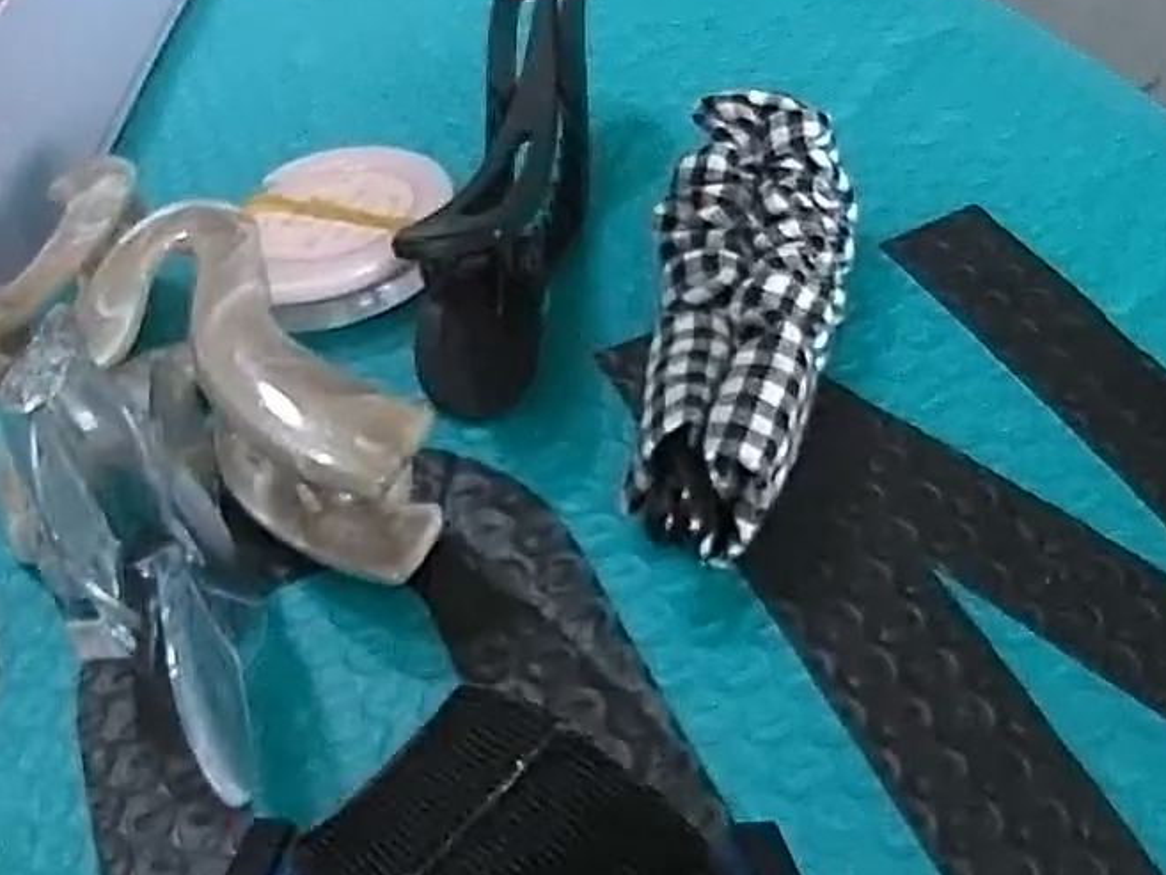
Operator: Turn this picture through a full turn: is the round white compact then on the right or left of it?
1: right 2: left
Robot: 2
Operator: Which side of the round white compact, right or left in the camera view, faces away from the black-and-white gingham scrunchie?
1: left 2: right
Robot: 1
